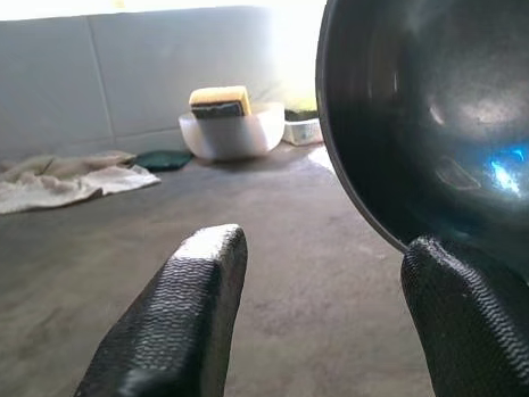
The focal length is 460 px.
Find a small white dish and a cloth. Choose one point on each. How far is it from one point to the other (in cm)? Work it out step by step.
Small white dish: pixel (230, 133), depth ≈ 57.3 cm
Cloth: pixel (41, 181), depth ≈ 55.6 cm
Offset in the image plane ≈ 23.5 cm
Depth offset = 57.3 − 55.6 = 1.7 cm
Total distance = √(offset in the image plane² + depth offset²) = √(23.5² + 1.7²) = 23.6 cm
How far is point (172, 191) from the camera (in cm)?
49.8
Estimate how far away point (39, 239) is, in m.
0.40
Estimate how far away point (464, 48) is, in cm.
18.7
